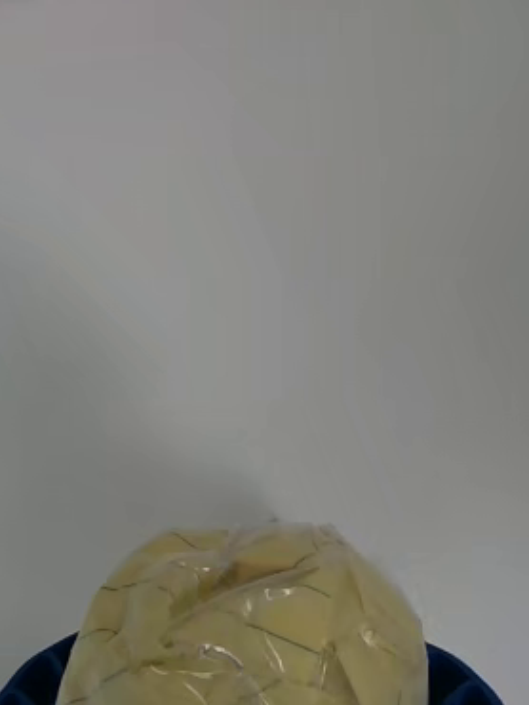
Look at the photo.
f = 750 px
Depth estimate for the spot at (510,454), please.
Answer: around 0.19 m
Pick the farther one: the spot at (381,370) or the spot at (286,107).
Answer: the spot at (286,107)
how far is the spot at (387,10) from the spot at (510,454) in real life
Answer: around 0.14 m
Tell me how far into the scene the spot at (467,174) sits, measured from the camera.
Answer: around 0.22 m
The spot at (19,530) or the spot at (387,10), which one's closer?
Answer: the spot at (19,530)
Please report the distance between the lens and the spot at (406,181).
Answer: around 0.22 m
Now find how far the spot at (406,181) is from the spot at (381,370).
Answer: around 0.06 m
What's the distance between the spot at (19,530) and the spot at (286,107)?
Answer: around 0.14 m
